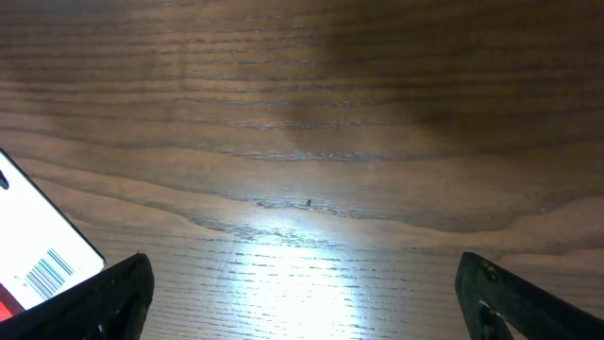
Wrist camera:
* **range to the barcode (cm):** 20.2
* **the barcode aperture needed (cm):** 2.1
